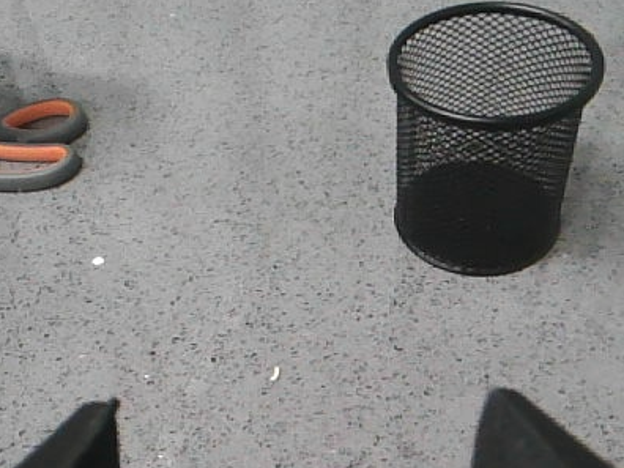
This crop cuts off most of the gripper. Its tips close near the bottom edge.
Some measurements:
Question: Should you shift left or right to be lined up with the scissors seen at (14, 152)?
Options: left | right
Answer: left

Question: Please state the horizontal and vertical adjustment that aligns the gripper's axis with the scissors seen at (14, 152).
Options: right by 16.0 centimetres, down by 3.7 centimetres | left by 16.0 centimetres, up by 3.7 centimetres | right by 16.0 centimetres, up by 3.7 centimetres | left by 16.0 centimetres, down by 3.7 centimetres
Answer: left by 16.0 centimetres, down by 3.7 centimetres

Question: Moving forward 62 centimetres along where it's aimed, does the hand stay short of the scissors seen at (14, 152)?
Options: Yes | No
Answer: No

